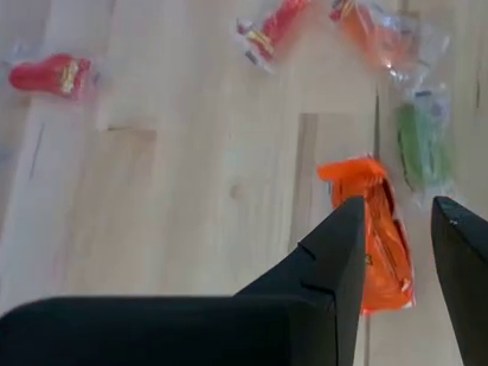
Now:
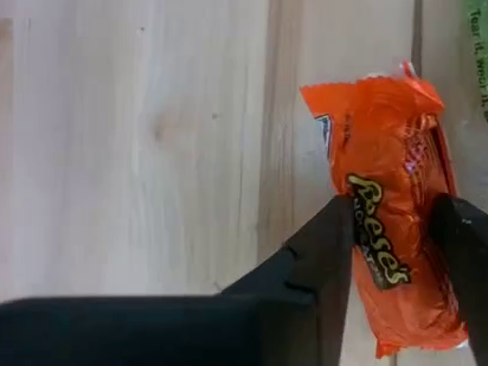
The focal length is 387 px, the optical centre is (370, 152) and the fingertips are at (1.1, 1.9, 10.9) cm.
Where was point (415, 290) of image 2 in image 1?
[378, 269]
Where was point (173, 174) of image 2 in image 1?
[240, 216]
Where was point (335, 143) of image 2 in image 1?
[335, 193]
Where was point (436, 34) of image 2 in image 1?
[382, 140]
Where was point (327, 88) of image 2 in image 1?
[330, 165]
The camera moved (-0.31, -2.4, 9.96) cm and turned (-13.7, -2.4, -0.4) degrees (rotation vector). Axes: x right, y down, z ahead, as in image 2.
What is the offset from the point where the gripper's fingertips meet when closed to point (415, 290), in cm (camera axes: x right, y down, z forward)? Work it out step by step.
Same point in image 1: (378, 269)
Lens distortion: small
Without the rotation = (378, 269) rotated by (13.7, 2.4, 0.4) degrees = (393, 173)
Shift in y = 173 - 290 = -117 px
Pixels from centre = 173 - 152 = 21 px
Depth = (focal length · move down - pixels from centre · move ahead) / shift = (387 · (-2.4) - 21 · 9.96) / (-117) = (-928.8 - 209.16) / (-117) = -1137.96 / (-117) = 9.7 cm
Right of the camera = (x - centre x) · depth / focal length = (415 - 370) · 9.7 / 387 = 1.1 cm
Down from the camera = (y - centre y) · depth / focal length = (290 - 152) · 9.7 / 387 = 3.5 cm
From the fingertips = (right, down, depth) - fingertips = (1.1, 3.5, 9.7) - (1.1, 1.9, 10.9) = (0.0, 1.6, -1.2) cm
If I closed now, would that point be between the fingertips? maybe
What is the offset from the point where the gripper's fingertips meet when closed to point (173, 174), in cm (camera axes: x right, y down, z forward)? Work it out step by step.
Same point in image 1: (240, 216)
Lens distortion: small
Without the rotation = (240, 216) rotated by (13.7, 2.4, 0.4) degrees = (259, 122)
Shift in x = 259 - 173 = 86 px
Pixels from centre = 259 - 370 = -111 px
Depth = (focal length · move right - pixels from centre · move ahead) / shift = (387 · (-0.31) - (-111) · 9.96) / 86 = (-119.97 - (-1105.56)) / 86 = 985.59 / 86 = 11.5 cm
Right of the camera = (x - centre x) · depth / focal length = (173 - 370) · 11.5 / 387 = -5.9 cm
Down from the camera = (y - centre y) · depth / focal length = (174 - 152) · 11.5 / 387 = 0.7 cm
From the fingertips = (right, down, depth) - fingertips = (-5.9, 0.7, 11.5) - (1.1, 1.9, 10.9) = (-7.0, -1.2, 0.6) cm
If I closed now, would that point be between the fingertips? no
